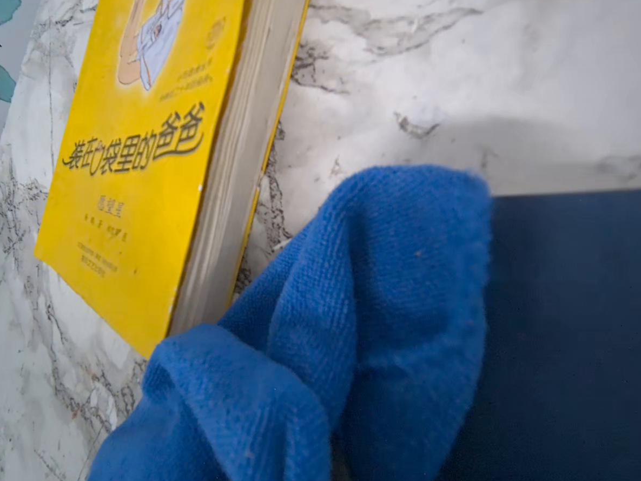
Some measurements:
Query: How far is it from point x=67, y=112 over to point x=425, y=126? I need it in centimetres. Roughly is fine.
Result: 24
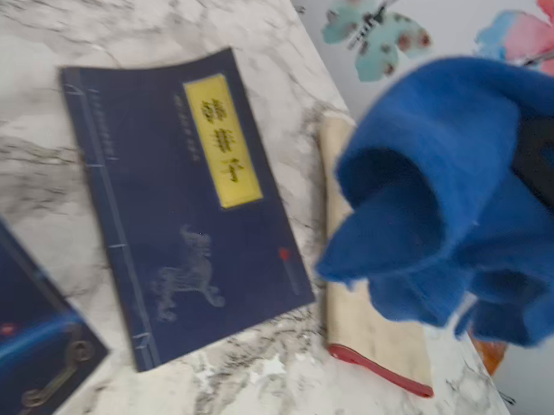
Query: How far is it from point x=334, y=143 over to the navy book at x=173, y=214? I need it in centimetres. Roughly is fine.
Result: 23
